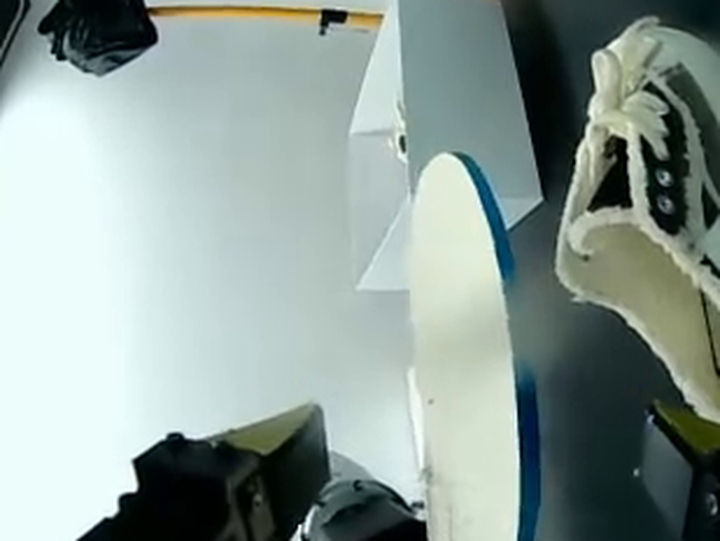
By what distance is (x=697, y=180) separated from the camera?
0.195m

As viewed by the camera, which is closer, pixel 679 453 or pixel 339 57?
pixel 679 453

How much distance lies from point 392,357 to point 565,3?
1.408 metres

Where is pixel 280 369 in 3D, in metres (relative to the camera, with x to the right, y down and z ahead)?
(-0.277, 0.331, 1.634)

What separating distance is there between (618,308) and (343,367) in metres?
1.462

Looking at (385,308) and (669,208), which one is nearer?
(669,208)

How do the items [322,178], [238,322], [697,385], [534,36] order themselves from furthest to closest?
[322,178] > [238,322] > [534,36] > [697,385]

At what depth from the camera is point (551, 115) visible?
44.3 centimetres

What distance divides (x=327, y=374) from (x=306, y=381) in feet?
0.250

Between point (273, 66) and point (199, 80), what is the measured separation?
315mm

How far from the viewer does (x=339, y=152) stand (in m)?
1.827

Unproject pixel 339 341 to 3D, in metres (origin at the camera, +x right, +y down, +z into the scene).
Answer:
(-0.077, 0.241, 1.678)

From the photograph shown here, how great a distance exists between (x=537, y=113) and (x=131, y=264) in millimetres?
1553

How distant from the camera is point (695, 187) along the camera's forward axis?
7.66 inches

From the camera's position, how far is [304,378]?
163.7 centimetres

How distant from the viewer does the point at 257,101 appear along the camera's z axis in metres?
1.833

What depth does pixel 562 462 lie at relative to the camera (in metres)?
0.442

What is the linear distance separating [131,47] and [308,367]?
1.160 meters

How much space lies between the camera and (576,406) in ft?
1.362

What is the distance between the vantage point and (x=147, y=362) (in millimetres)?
1576

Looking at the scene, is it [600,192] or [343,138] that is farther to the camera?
[343,138]

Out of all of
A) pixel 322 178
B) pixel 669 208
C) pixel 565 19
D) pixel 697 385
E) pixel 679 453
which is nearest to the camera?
pixel 679 453

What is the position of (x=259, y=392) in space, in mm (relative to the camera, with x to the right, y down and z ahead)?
(-351, 406, 1606)
